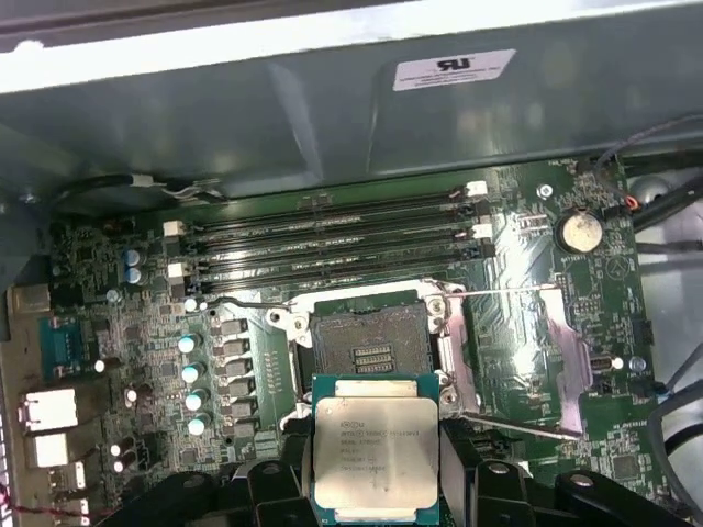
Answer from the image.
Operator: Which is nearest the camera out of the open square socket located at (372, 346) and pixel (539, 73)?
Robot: pixel (539, 73)
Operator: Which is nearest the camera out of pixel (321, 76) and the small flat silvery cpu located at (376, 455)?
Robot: pixel (321, 76)
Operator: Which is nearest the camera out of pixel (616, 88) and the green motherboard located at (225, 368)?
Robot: pixel (616, 88)
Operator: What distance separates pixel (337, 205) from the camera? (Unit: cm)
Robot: 22.3
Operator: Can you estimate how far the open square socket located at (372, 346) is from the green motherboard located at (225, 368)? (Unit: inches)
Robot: 3.0
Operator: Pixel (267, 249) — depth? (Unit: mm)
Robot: 223
